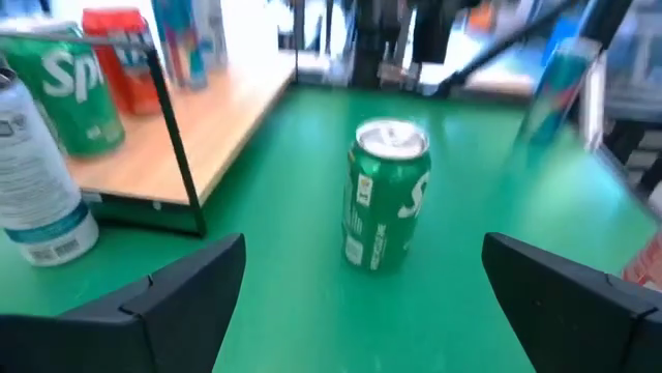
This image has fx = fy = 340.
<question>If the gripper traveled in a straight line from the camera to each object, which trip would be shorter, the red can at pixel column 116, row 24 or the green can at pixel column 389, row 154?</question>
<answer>the green can</answer>
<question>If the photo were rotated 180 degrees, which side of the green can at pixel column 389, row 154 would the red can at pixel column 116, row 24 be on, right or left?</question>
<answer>right</answer>
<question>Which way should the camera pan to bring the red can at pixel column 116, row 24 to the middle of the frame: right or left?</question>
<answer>left</answer>
